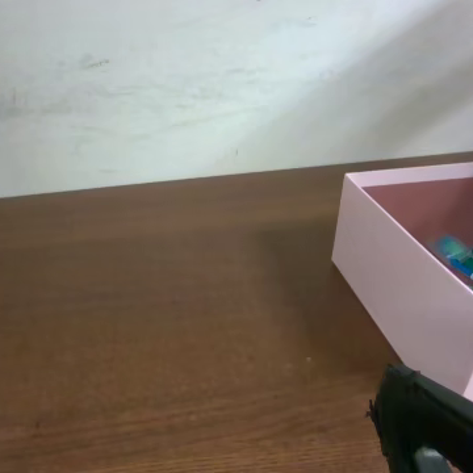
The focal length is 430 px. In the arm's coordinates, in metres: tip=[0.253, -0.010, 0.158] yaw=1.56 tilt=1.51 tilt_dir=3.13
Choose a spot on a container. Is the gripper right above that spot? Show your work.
Container: at (409, 296)
Where the gripper would land: below the image
Error right in the image ≈ 0.157 m
Error up in the image ≈ 0.170 m
Image right, in the arm's axes = (cos(yaw), sin(yaw)) = (cos(1.56), sin(1.56)) = (0.011, 1.000)
Image up, in the arm's axes = (-sin(yaw), cos(yaw)) = (-1.000, 0.011)
Move = error right · image right + error up · image up = 0.157 · (0.011, 1.000) + 0.170 · (-1.000, 0.011) = (-0.168, 0.159) m
Goal = tip + move = (0.253, -0.010) + (-0.168, 0.159) = (0.085, 0.149) m
Distance to move = √((-0.168)² + 0.159²) = 0.231 m
Lined up (within 0.02 m)? 0.231 ≥ 0.02, so no
